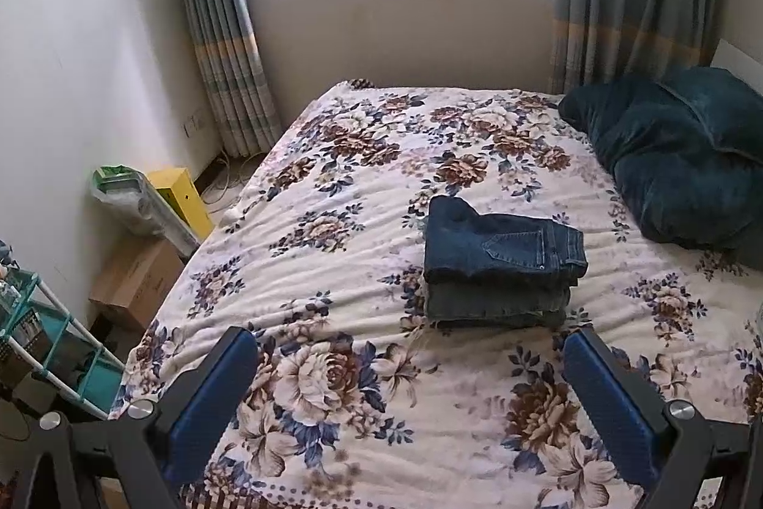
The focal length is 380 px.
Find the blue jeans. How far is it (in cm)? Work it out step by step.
Position in the image: (502, 268)
Edges: (423, 259), (587, 263)
Apparent span = √((587 − 423)² + (263 − 259)²) = 164 px
Physical span ≈ 31.0 cm
Distance = focal length × physical span / apparent span = 380 × 31.0 / 164 = 71.8 cm
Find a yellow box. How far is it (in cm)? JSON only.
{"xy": [180, 196], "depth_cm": 143.9}
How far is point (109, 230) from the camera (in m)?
1.26
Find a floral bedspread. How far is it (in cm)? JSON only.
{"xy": [345, 416], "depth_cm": 60.7}
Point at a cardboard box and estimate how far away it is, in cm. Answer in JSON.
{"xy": [131, 282], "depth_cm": 118.0}
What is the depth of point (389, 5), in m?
1.56
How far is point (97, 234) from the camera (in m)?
1.20
